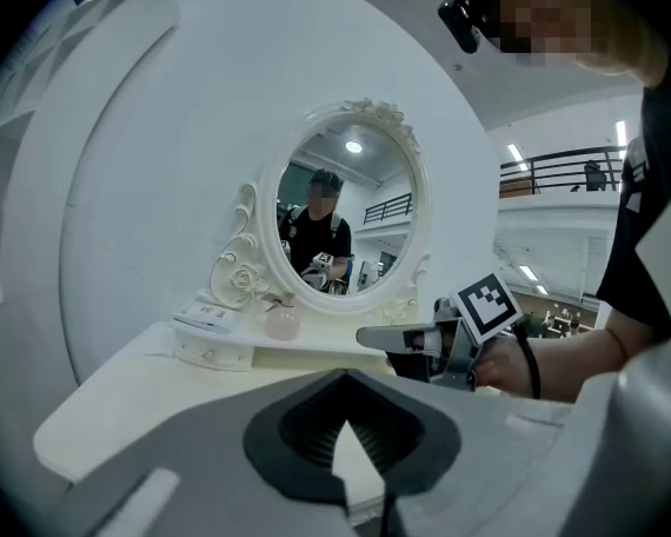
<question>Compute the depth of the bottle located at column 284, row 320 in camera coordinates. I need it in millimetres. Reply in plain English.</question>
<answer>369 millimetres or so.</answer>
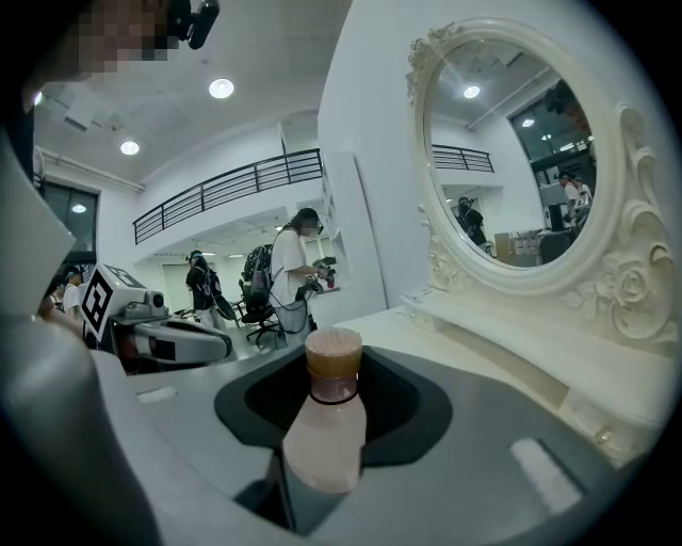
<question>Compute the depth of pixel column 351, row 198 in camera coordinates. I need it in millimetres. Reply in plain English.</question>
<answer>1206 millimetres or so.</answer>
